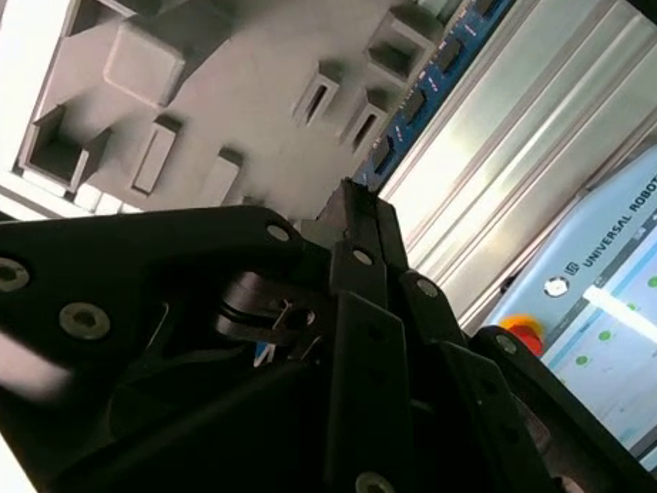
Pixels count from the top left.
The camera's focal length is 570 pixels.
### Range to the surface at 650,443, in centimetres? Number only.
50.0

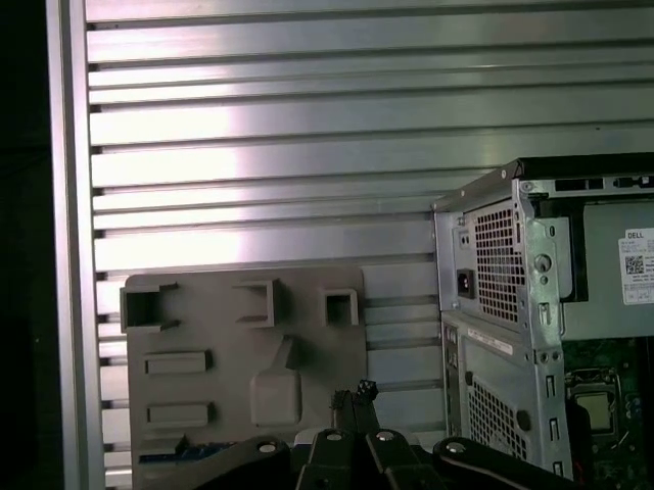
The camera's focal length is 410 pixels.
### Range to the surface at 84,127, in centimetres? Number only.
37.9

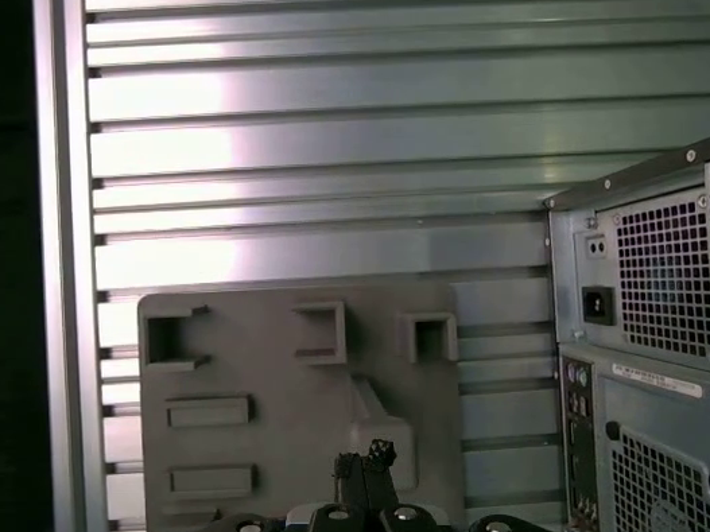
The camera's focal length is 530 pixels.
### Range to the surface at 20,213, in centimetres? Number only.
114.0

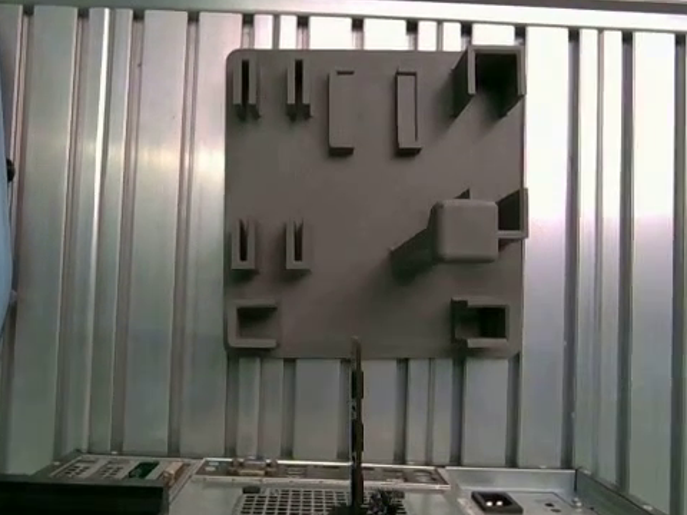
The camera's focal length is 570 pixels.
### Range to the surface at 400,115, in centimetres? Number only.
39.9

